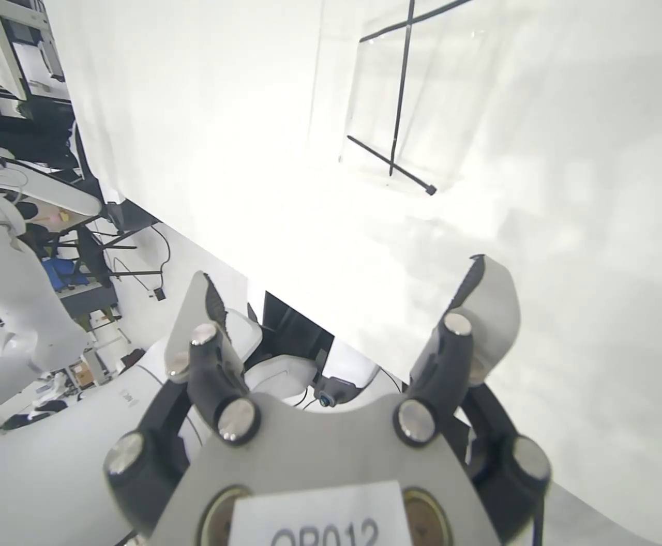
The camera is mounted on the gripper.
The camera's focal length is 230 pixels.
* **pixel <230, 276> depth from viewpoint:** 139.4 cm
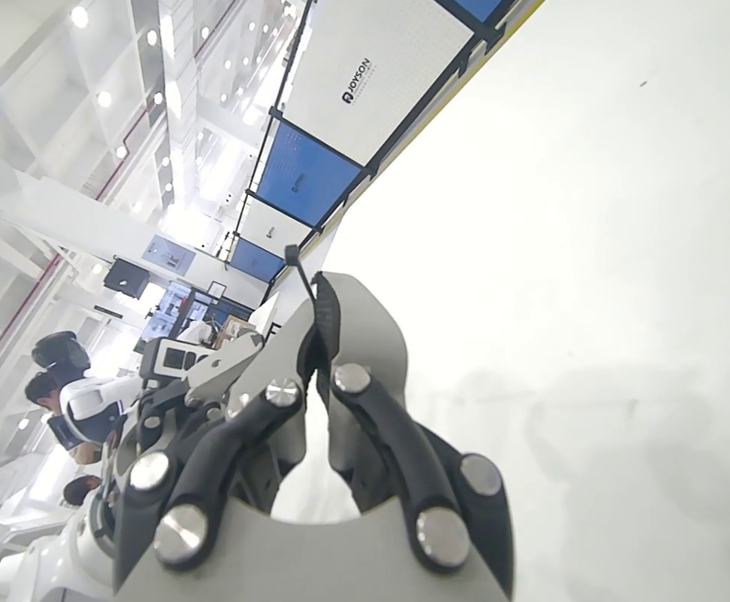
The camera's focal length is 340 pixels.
* **pixel <435, 334> depth from viewpoint:** 26.4 cm
